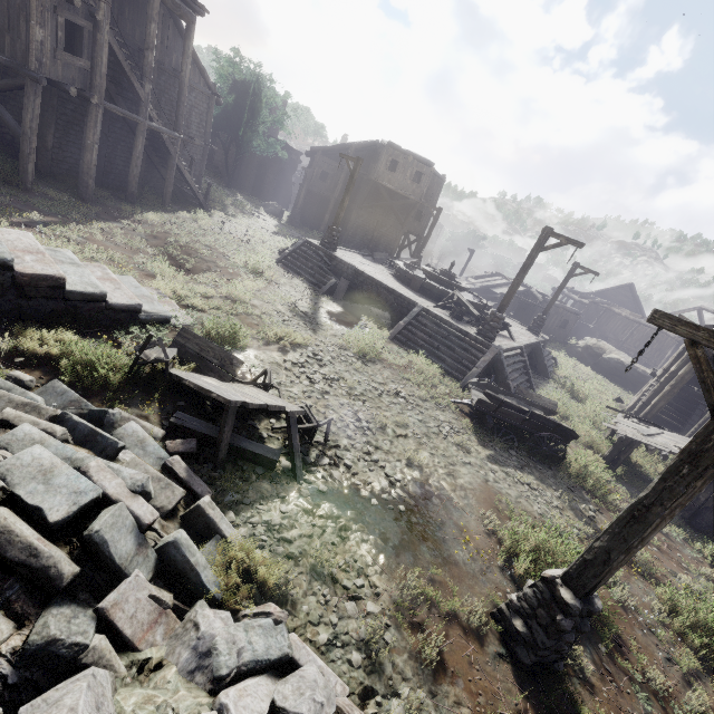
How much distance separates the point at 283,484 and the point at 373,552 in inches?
69.1

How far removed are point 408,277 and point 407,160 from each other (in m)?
16.7

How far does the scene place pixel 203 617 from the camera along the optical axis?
347 centimetres

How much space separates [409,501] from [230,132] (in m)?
37.8

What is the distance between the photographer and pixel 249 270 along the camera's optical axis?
1556 cm

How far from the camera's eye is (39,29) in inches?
471

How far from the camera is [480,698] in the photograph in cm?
422

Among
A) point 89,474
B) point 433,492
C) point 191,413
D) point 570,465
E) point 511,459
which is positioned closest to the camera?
point 89,474

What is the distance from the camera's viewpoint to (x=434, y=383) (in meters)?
12.5

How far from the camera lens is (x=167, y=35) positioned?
18312 millimetres

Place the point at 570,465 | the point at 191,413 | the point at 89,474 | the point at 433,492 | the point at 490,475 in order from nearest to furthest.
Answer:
the point at 89,474 < the point at 191,413 < the point at 433,492 < the point at 490,475 < the point at 570,465

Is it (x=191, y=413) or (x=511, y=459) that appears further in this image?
(x=511, y=459)

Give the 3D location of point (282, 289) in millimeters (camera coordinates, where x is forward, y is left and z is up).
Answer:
(15289, 3177, 2891)

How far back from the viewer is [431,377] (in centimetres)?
1301

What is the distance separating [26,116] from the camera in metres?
12.7

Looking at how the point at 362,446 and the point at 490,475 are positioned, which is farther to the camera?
the point at 490,475

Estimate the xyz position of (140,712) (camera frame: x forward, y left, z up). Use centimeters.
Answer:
(269, 164, -268)

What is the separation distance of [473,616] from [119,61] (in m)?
21.8

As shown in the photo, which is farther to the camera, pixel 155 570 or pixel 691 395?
pixel 691 395

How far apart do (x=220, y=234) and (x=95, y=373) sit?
14.8 m

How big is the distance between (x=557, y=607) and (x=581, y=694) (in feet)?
4.54

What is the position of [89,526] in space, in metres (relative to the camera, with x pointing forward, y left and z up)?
(3.39, 2.54, -1.61)

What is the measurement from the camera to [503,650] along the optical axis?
4863mm
